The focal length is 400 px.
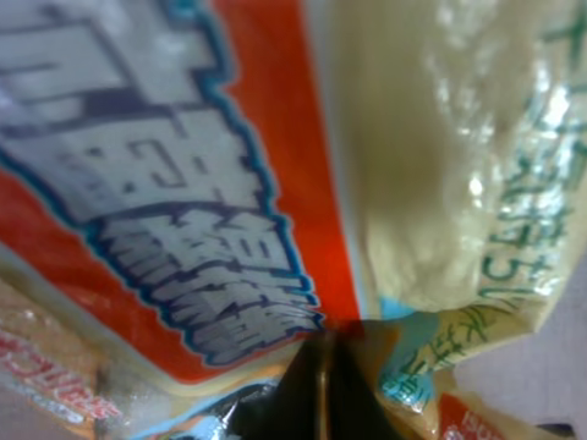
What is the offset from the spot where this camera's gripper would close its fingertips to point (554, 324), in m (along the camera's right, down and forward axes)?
(0.074, -0.002, 0.022)

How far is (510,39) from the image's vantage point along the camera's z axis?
0.191 feet

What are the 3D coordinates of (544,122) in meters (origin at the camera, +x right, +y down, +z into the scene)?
(0.044, -0.017, 0.066)

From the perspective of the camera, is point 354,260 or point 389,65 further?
point 354,260

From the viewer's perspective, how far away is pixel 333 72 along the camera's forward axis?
0.061 metres

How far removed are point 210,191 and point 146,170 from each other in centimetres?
1.1

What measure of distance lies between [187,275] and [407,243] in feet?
0.156

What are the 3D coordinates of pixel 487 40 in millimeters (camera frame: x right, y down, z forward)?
(30, -28, 58)

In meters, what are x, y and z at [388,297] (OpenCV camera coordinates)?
(0.022, 0.018, 0.091)

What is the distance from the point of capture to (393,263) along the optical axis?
8.5cm

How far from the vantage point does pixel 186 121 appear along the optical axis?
0.212ft

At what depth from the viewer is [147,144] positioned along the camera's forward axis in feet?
0.219

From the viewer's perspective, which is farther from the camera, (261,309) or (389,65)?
(261,309)

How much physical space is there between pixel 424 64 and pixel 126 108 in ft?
0.153

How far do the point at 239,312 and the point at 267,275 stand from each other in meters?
0.015

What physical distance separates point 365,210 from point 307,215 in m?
0.011

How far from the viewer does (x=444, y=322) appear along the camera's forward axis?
95mm

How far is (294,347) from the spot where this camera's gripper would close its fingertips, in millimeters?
11

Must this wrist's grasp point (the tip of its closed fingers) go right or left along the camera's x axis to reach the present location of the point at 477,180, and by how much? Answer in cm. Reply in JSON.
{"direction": "right", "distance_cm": 2.8}

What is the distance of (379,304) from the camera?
3.68 inches

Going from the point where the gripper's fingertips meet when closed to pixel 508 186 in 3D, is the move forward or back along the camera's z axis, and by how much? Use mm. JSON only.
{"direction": "back", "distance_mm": 22}

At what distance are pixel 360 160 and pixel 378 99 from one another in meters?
0.012

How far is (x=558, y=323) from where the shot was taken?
11.6cm

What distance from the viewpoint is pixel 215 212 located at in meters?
0.076
